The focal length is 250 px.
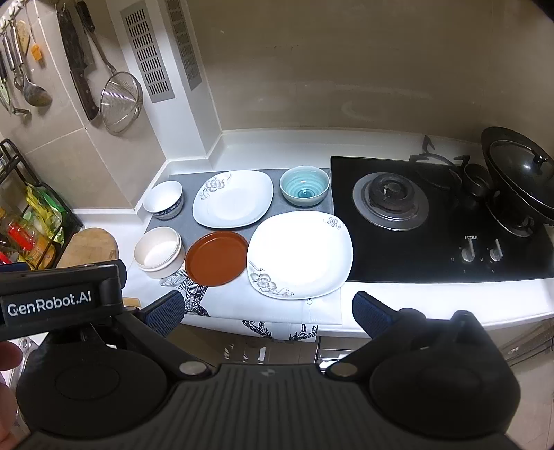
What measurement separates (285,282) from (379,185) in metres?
0.336

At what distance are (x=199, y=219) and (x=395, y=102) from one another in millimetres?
656

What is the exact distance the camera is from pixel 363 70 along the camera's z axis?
58.7cm

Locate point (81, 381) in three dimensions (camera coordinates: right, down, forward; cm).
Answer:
(-4.5, 3.5, 4.2)

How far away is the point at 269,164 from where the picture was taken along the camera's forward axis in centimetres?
76.1

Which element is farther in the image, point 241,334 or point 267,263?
point 267,263

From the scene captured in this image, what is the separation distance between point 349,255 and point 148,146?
0.621 meters

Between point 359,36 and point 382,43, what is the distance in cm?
6.8

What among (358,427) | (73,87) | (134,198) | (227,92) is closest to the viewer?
(358,427)

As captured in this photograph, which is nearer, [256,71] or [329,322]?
[329,322]

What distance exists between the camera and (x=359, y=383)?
0.052m

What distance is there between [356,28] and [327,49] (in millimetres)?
105

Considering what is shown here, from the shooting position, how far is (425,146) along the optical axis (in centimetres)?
69.5

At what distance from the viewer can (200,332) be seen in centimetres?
51.1

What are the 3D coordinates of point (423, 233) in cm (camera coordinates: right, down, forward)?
(35.9, -0.1, 53.3)

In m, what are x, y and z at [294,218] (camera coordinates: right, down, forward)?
(0.055, -0.037, 0.589)

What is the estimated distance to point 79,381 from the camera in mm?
42

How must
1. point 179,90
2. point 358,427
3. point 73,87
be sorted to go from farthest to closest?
point 179,90 → point 73,87 → point 358,427

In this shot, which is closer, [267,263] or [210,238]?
[267,263]

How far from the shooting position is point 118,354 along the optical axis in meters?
0.056

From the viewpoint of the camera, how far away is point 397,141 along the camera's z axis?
72.9cm

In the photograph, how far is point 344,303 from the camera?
18.35 inches

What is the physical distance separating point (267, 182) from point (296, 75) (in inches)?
13.13
